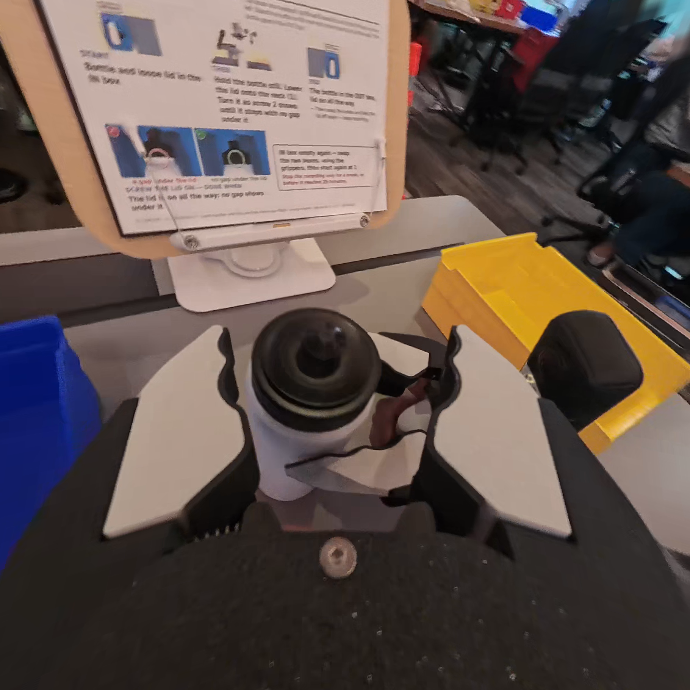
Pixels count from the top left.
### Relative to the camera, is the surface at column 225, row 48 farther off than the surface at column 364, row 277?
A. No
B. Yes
A

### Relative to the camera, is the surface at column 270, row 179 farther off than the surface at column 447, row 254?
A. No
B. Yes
A

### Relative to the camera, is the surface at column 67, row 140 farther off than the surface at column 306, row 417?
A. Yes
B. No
A

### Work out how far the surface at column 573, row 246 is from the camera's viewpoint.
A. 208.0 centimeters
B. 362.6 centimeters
A

